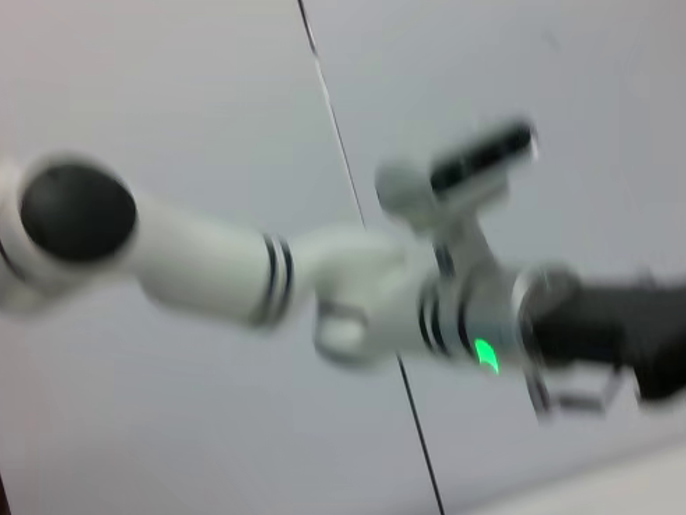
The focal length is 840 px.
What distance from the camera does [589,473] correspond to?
0.86 meters

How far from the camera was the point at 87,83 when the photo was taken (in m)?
0.83

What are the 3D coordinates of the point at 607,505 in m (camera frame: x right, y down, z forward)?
(0.244, 0.229, 0.780)

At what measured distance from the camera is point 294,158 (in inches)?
33.15

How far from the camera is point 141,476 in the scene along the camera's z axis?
83.7 centimetres

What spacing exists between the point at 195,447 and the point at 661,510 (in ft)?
1.43

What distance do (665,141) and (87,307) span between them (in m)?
0.60

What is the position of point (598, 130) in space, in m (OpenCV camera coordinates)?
(0.264, -0.131, 0.858)

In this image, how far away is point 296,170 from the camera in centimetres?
84.2

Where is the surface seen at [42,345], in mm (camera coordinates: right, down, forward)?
(-286, 84, 835)

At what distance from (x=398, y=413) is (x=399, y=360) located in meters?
0.05

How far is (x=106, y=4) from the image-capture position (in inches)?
32.77

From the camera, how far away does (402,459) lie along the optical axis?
849 mm

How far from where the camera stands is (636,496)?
782 millimetres

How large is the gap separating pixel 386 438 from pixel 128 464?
0.25 m

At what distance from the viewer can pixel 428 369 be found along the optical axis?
850mm

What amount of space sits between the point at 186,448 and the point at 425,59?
45.2cm

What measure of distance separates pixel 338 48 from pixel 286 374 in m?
0.33
